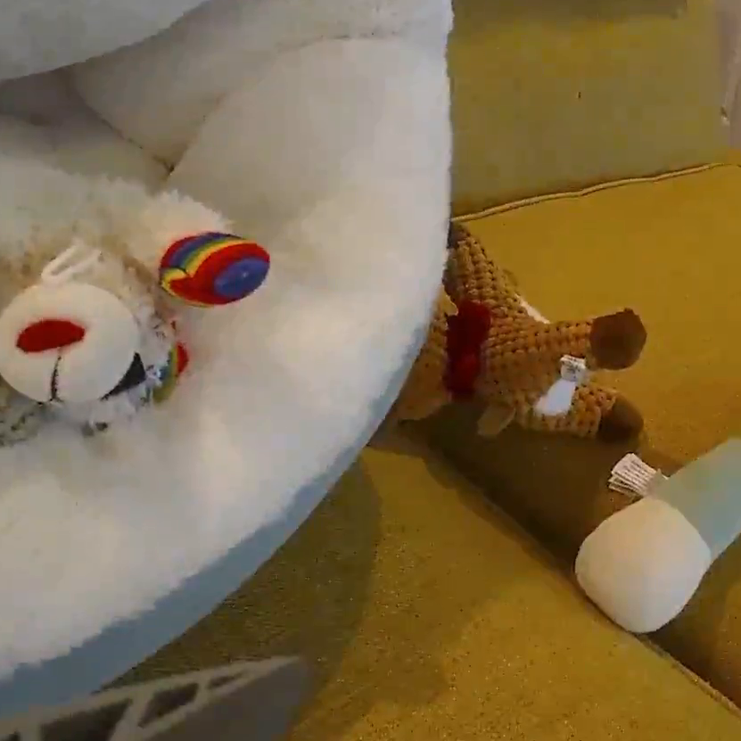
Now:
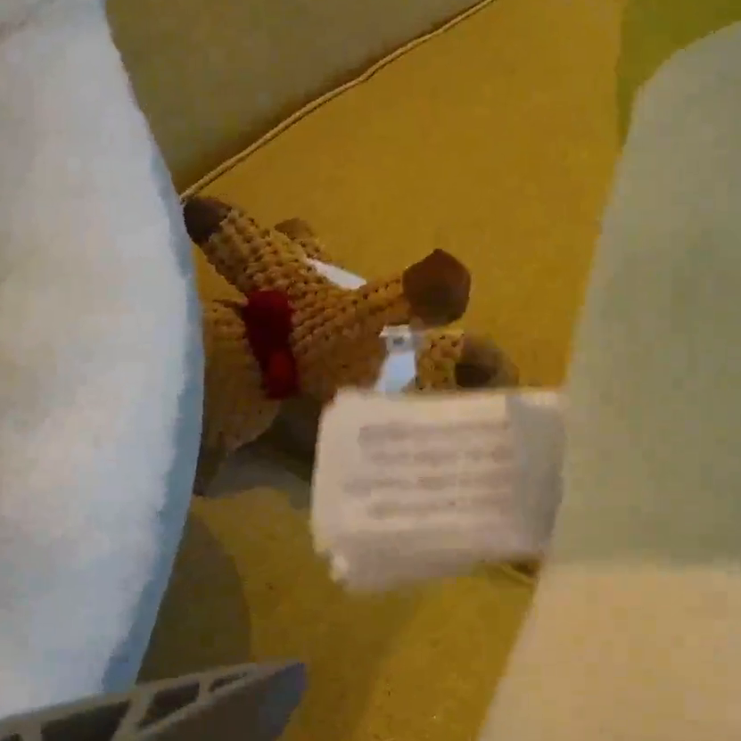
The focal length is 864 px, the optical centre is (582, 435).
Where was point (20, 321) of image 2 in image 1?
[329, 229]
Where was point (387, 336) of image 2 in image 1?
[565, 362]
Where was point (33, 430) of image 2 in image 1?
[315, 302]
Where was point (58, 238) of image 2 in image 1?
[372, 186]
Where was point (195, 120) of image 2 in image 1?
hidden
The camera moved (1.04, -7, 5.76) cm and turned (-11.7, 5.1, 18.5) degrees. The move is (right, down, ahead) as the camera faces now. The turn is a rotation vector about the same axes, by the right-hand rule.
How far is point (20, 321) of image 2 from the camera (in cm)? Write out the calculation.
In image 1: (329, 229)
Lens distortion: too large to triangulate
Estimated depth ≈ 24.3 cm
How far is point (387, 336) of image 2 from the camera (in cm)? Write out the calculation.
In image 1: (565, 362)
Lens distortion: small
Without the rotation = (565, 362) rotated by (11.7, -5.1, -18.5) degrees = (434, 203)
Parallax in y = 203 - 336 = -133 px
Pixels from centre = 203 - 435 = -232 px
Depth = (focal length * move down - pixels from centre * move ahead) / parallax = (864 * (-7) - (-232) * 5.76) / (-133) = (-6048 - (-1336.32)) / (-133) = -4711.68 / (-133) = 35.4 cm
